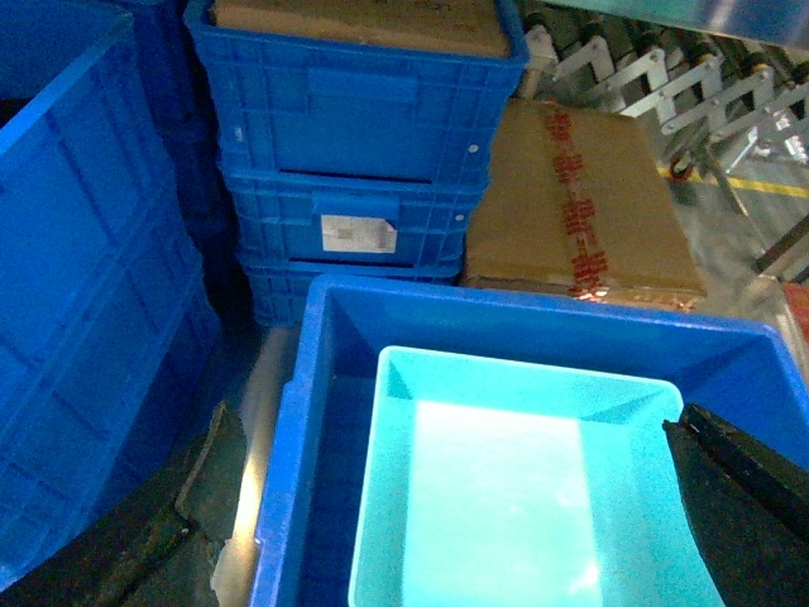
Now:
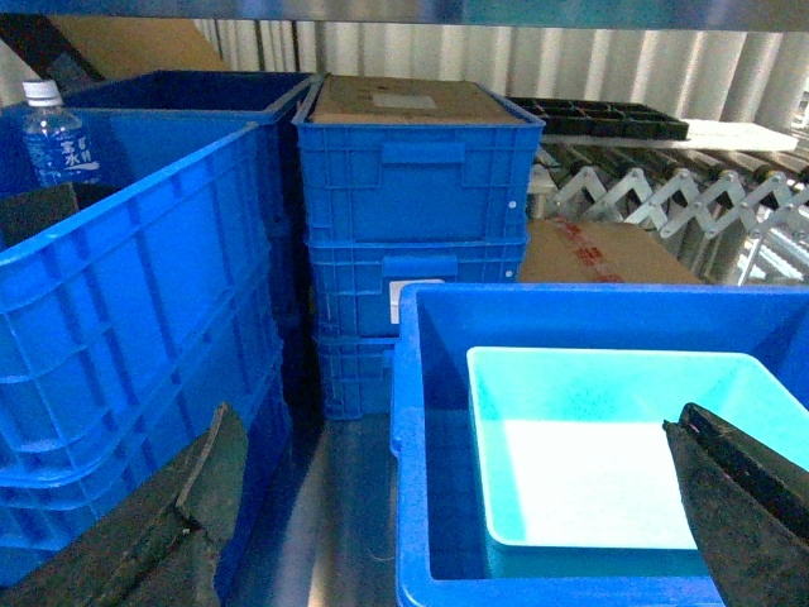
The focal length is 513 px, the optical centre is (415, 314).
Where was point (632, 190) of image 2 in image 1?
[645, 75]
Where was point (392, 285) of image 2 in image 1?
[324, 217]
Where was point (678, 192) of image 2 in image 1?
[697, 84]
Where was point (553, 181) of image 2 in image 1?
[554, 50]
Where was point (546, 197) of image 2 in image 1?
[542, 71]
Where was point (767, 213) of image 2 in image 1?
[790, 121]
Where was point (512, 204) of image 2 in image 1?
[473, 148]
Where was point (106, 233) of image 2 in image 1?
out of view
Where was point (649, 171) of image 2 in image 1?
[674, 49]
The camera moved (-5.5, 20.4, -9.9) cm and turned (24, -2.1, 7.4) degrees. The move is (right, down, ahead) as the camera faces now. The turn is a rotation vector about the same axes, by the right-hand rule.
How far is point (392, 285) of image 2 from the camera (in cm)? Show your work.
Same point in image 1: (324, 217)
Lens distortion: small
Without the rotation = (324, 217) rotated by (-24, 2.1, -7.4) degrees = (345, 446)
Disparity in y = 446 - 285 = 161 px
Pixels from centre = 446 - 314 = 132 px
Depth = (focal length * move down - pixels from centre * move ahead) / disparity = (513 * 20.4 - 132 * (-9.9)) / 161 = (10465.2 - (-1306.8)) / 161 = 11772 / 161 = 73.1 cm
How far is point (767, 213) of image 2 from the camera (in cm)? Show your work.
Same point in image 1: (790, 121)
Lens distortion: small
Without the rotation = (790, 121) rotated by (-24, 2.1, -7.4) degrees = (774, 297)
Disparity in y = 297 - 213 = 84 px
Pixels from centre = 297 - 314 = -17 px
Depth = (focal length * move down - pixels from centre * move ahead) / disparity = (513 * 20.4 - (-17) * (-9.9)) / 84 = (10465.2 - 168.3) / 84 = 10296.9 / 84 = 122.6 cm
